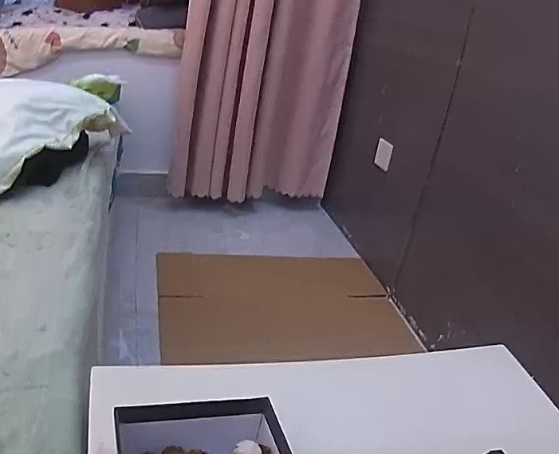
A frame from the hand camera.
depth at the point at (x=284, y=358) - 1154 millimeters
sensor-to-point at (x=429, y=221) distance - 1322 millimeters
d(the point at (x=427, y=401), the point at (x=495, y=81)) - 911 millimeters
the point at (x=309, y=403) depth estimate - 405 millimeters
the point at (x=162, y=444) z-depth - 308 millimeters
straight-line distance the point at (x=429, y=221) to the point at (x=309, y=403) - 1011 millimeters
